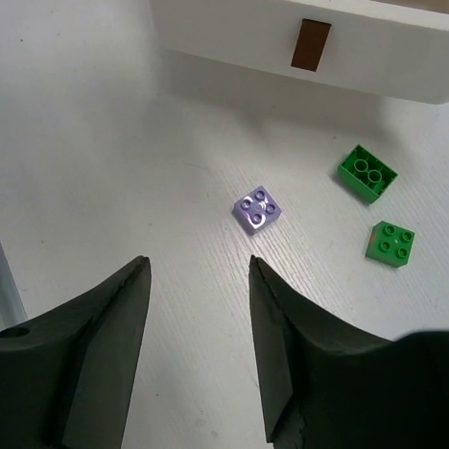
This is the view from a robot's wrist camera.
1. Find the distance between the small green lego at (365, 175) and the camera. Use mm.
356
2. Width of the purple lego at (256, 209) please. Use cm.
3.9
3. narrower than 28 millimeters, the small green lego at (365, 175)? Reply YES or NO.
NO
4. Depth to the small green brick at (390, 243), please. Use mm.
336
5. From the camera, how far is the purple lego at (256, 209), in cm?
34.4
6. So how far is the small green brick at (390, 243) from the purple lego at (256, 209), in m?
0.124
